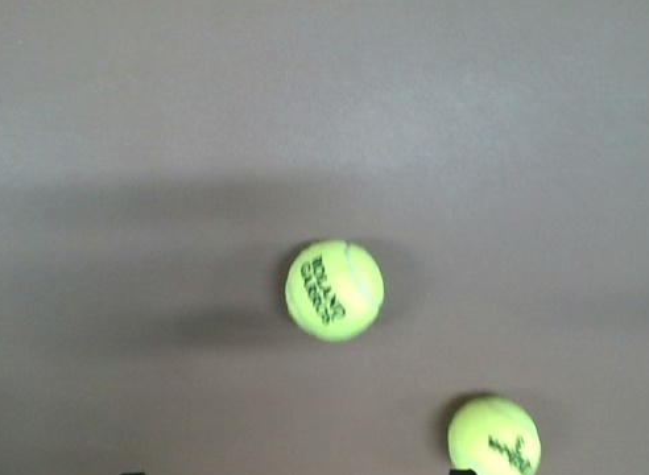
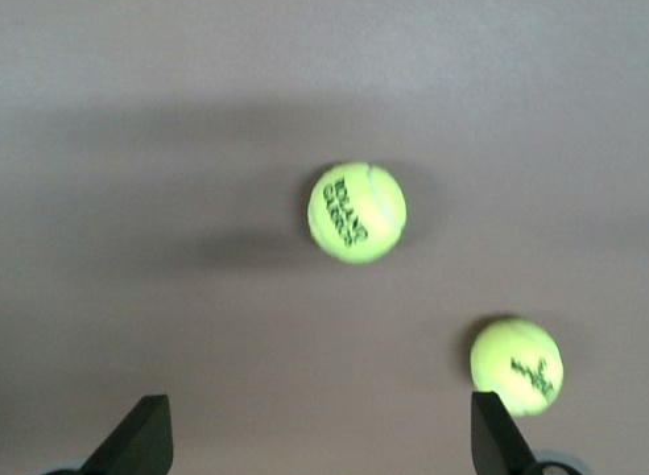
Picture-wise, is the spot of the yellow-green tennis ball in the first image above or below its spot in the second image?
below

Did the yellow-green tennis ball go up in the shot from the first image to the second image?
yes

